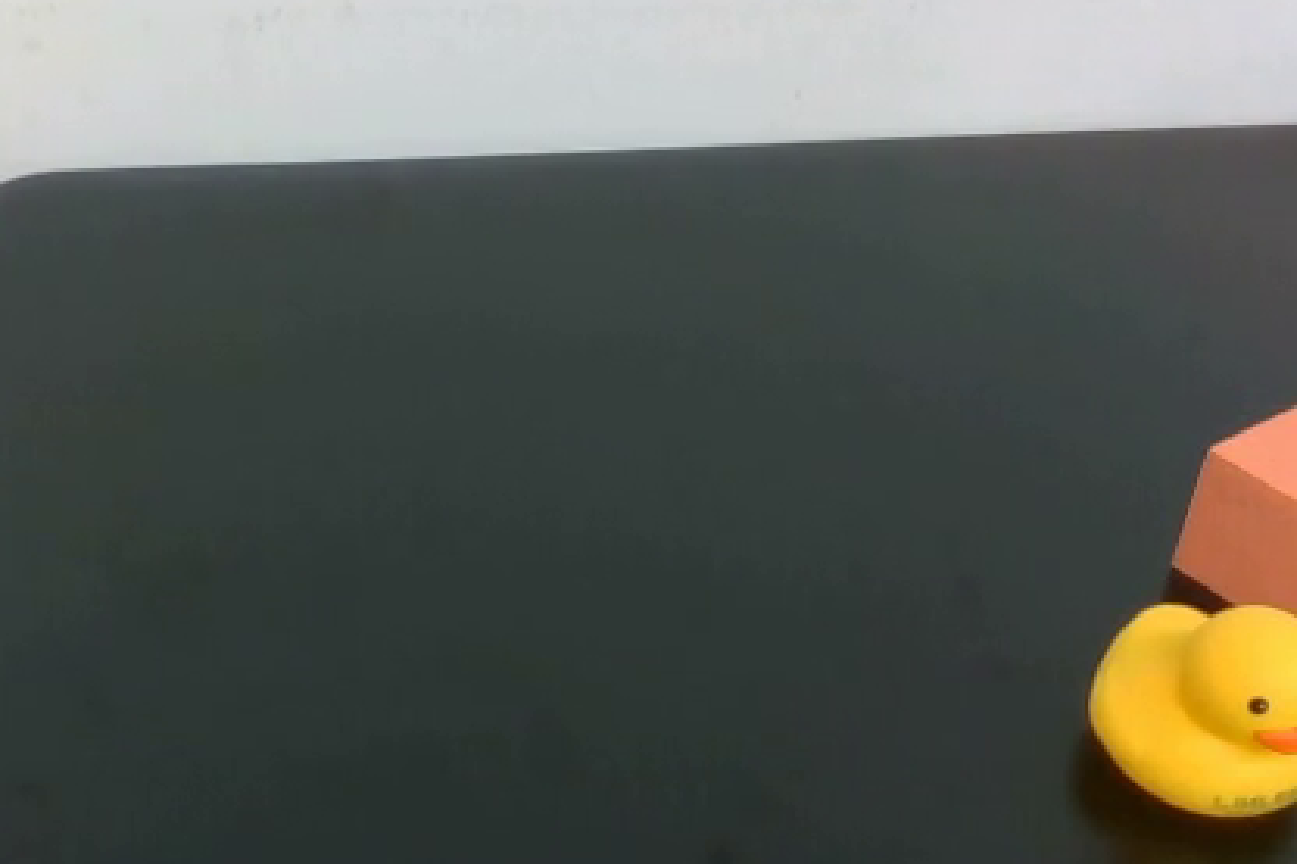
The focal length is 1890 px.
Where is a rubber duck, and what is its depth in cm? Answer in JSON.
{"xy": [1220, 709], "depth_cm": 40.6}
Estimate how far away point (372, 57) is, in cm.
65.2
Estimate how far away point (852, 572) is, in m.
0.489
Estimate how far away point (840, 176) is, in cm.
65.8
